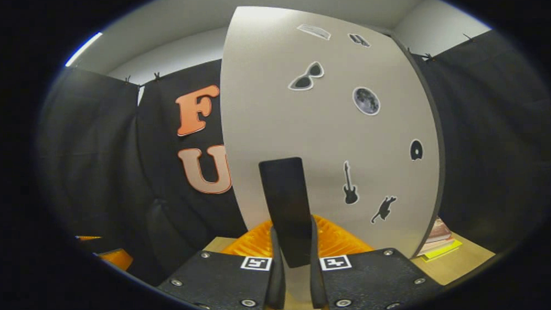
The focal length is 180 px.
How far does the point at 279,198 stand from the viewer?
122mm

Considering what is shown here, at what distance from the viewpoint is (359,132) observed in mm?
160

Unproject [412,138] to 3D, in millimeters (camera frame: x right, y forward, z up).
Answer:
(166, 163, 22)

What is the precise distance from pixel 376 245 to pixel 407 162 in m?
0.131

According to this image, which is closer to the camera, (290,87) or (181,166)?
(290,87)

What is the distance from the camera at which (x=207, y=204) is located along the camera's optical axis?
1.930ft

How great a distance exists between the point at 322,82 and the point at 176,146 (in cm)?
59.6

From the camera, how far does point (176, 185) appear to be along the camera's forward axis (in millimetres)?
577

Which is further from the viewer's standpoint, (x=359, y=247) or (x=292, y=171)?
(x=292, y=171)

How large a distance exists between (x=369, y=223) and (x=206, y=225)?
61.3 centimetres

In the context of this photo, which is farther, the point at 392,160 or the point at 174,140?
the point at 174,140

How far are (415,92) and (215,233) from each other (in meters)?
0.749

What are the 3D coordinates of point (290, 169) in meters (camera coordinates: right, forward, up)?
(0.010, 0.123, -0.011)

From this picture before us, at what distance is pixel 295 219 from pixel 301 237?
20 mm

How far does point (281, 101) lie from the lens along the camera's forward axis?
14.5 centimetres

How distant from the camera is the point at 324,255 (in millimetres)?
79

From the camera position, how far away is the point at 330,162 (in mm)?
156

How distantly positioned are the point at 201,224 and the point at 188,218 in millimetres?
57

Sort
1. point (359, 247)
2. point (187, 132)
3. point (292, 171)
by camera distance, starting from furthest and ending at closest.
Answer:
point (187, 132) > point (292, 171) > point (359, 247)

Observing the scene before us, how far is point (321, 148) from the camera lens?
0.154 meters

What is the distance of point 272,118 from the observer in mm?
144

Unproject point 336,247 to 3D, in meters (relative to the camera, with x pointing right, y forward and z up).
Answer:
(0.034, 0.086, -0.063)

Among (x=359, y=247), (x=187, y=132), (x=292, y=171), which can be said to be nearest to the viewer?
(x=359, y=247)
